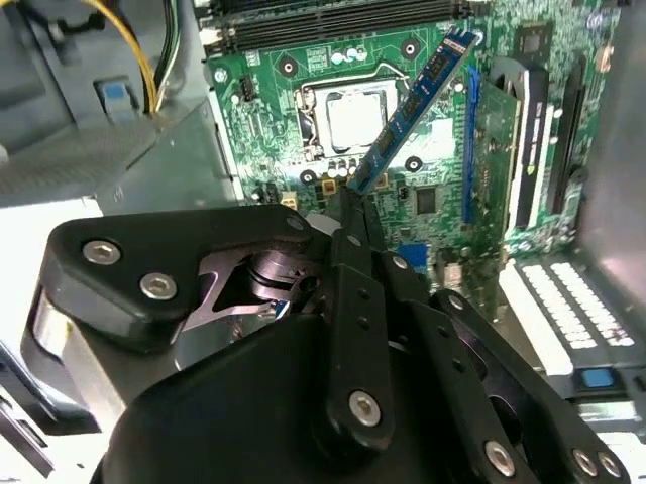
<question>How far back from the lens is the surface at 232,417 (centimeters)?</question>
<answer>6.2 cm</answer>
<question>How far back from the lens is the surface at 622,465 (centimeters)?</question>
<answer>8.5 cm</answer>
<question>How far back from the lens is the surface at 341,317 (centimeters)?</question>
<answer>8.4 cm</answer>
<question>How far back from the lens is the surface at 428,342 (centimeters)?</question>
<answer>9.0 cm</answer>
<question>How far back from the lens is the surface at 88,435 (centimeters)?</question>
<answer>20.5 cm</answer>
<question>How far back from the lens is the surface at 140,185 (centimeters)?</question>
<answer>17.3 cm</answer>
